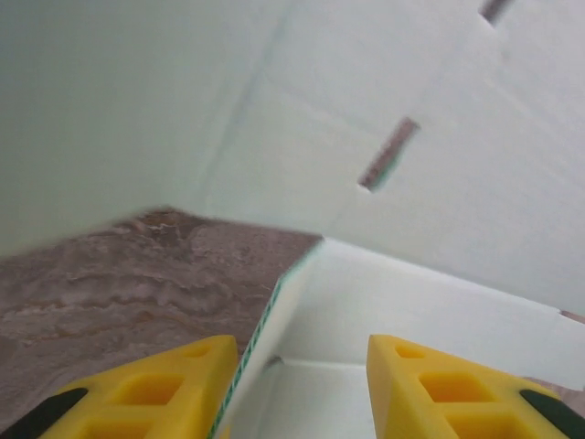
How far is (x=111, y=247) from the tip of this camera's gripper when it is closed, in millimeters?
204

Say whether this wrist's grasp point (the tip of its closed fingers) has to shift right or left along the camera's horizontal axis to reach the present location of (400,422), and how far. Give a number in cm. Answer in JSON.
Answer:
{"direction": "right", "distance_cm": 1.8}

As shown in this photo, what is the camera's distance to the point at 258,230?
0.29 meters

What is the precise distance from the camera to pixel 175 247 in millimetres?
264

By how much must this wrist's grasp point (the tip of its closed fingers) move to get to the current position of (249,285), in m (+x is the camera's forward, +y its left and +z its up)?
(0.174, 0.037, -0.014)

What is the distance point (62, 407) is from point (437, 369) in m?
0.07

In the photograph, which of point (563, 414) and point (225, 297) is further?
point (225, 297)

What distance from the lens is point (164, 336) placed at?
0.23 meters

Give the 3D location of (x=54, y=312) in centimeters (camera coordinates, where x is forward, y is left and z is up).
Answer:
(21.8, 14.9, -5.7)

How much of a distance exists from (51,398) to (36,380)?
7.13 inches

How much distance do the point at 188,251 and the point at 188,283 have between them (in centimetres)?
2.5

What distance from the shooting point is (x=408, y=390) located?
0.06 metres

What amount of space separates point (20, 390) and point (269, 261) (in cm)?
16.8

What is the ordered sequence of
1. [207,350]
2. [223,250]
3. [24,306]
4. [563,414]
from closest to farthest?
1. [563,414]
2. [207,350]
3. [24,306]
4. [223,250]

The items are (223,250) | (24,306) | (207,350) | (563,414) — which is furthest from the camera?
(223,250)

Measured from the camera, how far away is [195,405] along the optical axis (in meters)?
0.06

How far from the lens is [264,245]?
288mm

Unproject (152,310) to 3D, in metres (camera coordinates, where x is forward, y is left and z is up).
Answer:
(0.237, 0.096, -0.060)

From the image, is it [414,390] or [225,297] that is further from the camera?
[225,297]

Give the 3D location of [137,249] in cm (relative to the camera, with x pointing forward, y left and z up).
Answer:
(25.4, 11.3, -2.1)

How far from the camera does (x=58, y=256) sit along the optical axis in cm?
23.5

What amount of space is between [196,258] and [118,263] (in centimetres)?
5.3

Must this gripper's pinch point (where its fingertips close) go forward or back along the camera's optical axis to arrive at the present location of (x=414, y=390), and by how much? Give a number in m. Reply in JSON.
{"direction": "back", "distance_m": 0.030}

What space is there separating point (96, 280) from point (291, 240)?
5.67 inches

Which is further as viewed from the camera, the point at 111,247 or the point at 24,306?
the point at 111,247

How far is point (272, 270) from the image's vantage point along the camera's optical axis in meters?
0.28

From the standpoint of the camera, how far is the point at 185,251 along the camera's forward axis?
265 mm
